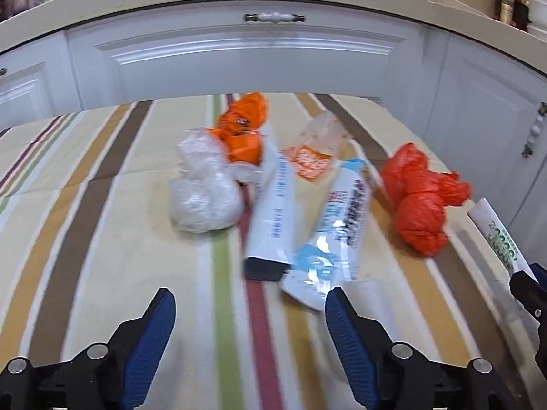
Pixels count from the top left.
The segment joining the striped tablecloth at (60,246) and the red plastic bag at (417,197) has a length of 0.274 m.
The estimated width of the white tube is 0.027 m.
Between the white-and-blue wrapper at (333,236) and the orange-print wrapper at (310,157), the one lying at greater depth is the orange-print wrapper.
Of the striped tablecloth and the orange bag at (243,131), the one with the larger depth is the orange bag.
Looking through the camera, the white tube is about 0.184 m away.
